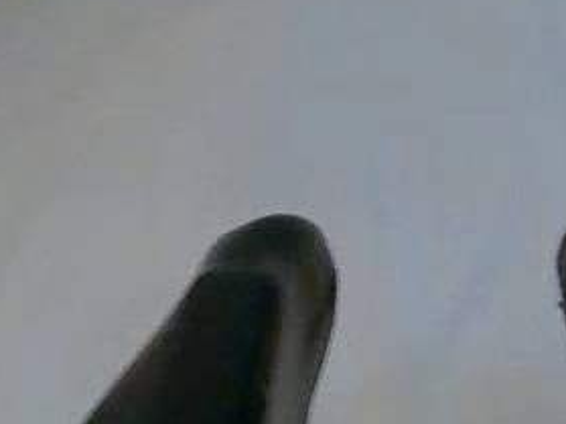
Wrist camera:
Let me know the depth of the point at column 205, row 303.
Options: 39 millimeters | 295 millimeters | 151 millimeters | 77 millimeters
77 millimeters
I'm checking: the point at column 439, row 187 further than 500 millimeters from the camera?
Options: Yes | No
No
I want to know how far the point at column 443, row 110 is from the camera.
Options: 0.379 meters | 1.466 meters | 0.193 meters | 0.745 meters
0.379 meters
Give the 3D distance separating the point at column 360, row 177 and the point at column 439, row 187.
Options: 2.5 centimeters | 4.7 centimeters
4.7 centimeters
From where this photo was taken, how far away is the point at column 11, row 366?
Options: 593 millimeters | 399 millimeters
399 millimeters
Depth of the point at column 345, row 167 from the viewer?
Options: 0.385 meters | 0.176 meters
0.385 meters
